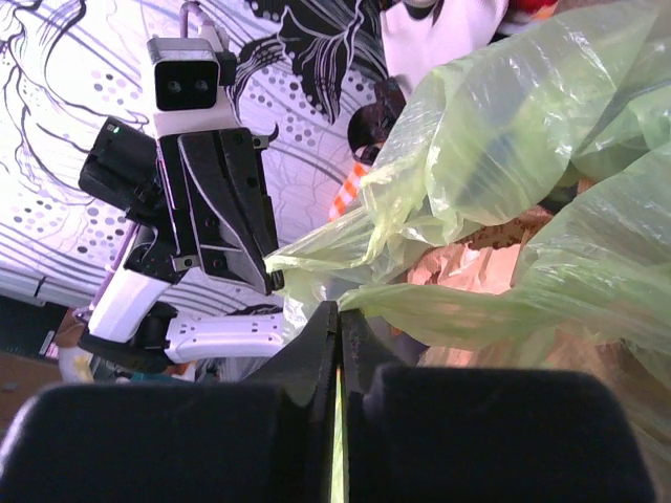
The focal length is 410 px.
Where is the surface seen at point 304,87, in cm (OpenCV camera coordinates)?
(-6.2, -32.5, 77.7)

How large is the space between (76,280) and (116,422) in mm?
926

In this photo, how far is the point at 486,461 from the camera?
0.030 m

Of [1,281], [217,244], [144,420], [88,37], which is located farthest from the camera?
[1,281]

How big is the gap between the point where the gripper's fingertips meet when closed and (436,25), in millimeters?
650

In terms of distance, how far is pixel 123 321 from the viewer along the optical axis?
0.513 m

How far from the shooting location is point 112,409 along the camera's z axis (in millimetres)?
33

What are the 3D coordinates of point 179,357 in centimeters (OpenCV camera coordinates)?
(-22.0, 14.0, 56.7)

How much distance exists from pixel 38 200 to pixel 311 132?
20.37 inches

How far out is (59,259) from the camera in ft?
2.553

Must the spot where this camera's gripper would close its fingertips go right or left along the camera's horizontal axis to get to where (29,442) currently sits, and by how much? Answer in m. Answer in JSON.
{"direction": "left", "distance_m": 0.024}

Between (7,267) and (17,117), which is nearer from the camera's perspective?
(17,117)

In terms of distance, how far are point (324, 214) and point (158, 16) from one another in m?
0.472

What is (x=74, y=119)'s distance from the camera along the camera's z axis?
683mm

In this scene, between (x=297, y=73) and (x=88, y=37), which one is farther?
(x=297, y=73)

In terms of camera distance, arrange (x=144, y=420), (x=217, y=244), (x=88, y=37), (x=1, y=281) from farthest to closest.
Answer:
(x=1, y=281), (x=88, y=37), (x=217, y=244), (x=144, y=420)

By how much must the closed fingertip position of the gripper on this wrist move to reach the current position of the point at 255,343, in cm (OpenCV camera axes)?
(-11.3, 10.0, 41.2)

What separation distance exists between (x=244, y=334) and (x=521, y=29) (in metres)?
0.541

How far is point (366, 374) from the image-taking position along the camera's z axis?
80mm

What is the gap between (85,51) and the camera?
0.646m

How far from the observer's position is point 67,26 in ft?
2.050

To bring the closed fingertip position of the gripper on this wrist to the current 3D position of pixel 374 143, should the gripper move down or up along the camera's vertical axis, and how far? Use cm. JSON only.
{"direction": "up", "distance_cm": 23.8}

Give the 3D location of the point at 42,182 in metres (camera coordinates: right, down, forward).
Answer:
(-0.520, -0.132, 0.710)

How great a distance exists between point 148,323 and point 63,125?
0.395 meters

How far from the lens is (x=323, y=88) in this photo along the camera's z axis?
78.8 centimetres

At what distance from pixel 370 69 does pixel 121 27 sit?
440mm
